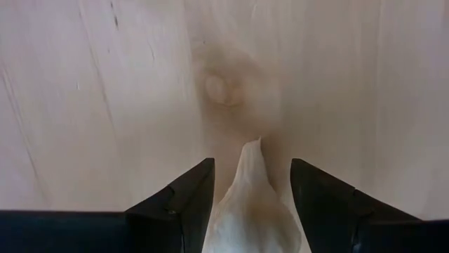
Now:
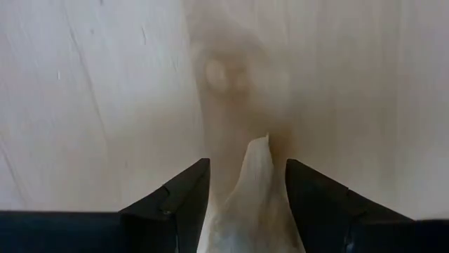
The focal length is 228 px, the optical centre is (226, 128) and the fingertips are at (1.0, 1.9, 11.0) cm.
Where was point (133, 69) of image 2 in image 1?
[142, 82]
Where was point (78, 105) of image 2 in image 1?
[94, 113]
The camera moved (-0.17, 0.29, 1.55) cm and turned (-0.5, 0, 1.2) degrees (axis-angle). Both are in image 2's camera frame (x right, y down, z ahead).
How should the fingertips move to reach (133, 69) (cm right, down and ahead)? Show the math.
Same point in image 1: (142, 82)
Lens distortion: small
Without the rotation = (142, 82) rotated by (0.5, 0, -1.2) degrees = (141, 82)
Parallax in y = 82 − 69 = 13 px
Pixels from centre = 82 − 128 = -46 px
Depth = (focal length × move down − pixels from centre × move ahead) / parallax = (228 × 0.29 − (-46) × 1.55) / 13 = (66.12 − (-71.3)) / 13 = 137.42 / 13 = 10.6 cm
Right of the camera = (x − centre x) × depth / focal length = (133 − 226) × 10.6 / 228 = -4.3 cm
Down from the camera = (y − centre y) × depth / focal length = (69 − 128) × 10.6 / 228 = -2.7 cm
From the fingertips = (right, down, depth) − fingertips = (-4.3, -2.7, 10.6) − (1.0, 1.9, 11.0) = (-5.3, -4.6, -0.4) cm
Would closing now pinch that exact spot? no
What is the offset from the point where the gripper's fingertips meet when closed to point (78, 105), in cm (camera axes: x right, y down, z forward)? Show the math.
Same point in image 1: (94, 113)
Lens distortion: small
Without the rotation = (94, 113) rotated by (0.5, 0, -1.2) degrees = (94, 114)
Parallax in x = 94 − 78 = 16 px
Pixels from centre = 94 − 226 = -132 px
Depth = (focal length × move right − pixels from centre × move ahead) / parallax = (228 × (-0.17) − (-132) × 1.55) / 16 = (-38.76 − (-204.6)) / 16 = 165.84 / 16 = 10.4 cm
Right of the camera = (x − centre x) × depth / focal length = (78 − 226) × 10.4 / 228 = -6.8 cm
Down from the camera = (y − centre y) × depth / focal length = (105 − 128) × 10.4 / 228 = -1.0 cm
From the fingertips = (right, down, depth) − fingertips = (-6.8, -1.0, 10.4) − (1.0, 1.9, 11.0) = (-7.8, -2.9, -0.6) cm
Would closing now pinch that exact spot? no
